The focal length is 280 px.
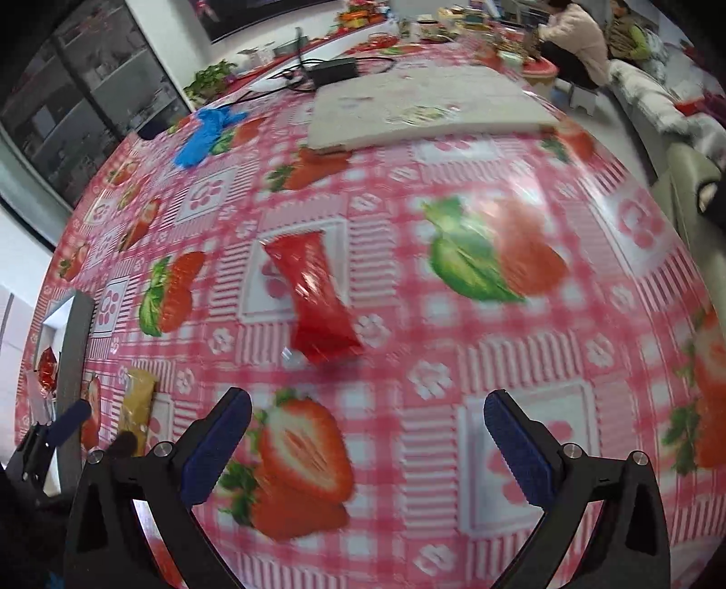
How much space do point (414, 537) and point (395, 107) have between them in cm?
32.7

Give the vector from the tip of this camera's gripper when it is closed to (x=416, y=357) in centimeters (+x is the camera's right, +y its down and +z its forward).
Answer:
(2.4, -1.3, 0.5)

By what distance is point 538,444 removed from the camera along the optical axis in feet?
0.216

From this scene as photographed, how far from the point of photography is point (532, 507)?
90mm

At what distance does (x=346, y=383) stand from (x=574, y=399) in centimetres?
11.7

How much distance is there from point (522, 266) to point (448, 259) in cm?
4.4

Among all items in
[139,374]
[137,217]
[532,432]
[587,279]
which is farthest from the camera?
[137,217]

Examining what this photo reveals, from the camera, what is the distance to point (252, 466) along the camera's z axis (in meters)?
0.126

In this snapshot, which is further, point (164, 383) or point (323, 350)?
point (164, 383)

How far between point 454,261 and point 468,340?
0.046 metres

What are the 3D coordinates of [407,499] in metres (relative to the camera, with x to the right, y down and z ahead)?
(0.019, 0.088, 0.107)

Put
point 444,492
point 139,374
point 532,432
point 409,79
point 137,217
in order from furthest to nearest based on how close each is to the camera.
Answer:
point 137,217, point 409,79, point 139,374, point 444,492, point 532,432

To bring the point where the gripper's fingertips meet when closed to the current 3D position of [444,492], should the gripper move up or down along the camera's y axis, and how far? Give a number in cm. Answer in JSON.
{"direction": "down", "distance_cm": 4.7}

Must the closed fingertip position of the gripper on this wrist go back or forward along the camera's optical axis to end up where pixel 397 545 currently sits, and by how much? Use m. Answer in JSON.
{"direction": "back", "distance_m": 0.032}

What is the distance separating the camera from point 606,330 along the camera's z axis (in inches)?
4.43

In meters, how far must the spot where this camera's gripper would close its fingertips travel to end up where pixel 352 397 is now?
0.011

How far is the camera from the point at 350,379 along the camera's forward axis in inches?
5.37

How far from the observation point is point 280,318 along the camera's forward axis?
159mm

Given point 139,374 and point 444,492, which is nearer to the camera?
point 444,492

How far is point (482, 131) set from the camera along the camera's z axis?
19.5 cm

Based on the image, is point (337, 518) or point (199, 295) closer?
point (337, 518)

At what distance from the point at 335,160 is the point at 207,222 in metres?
0.129

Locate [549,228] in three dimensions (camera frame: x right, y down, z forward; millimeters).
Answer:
(117, -52, 146)

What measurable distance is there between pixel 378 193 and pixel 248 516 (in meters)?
0.222

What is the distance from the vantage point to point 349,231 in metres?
0.174

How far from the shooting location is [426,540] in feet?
0.313

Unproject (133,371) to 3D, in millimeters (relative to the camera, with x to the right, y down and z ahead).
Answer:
(-185, 49, 161)
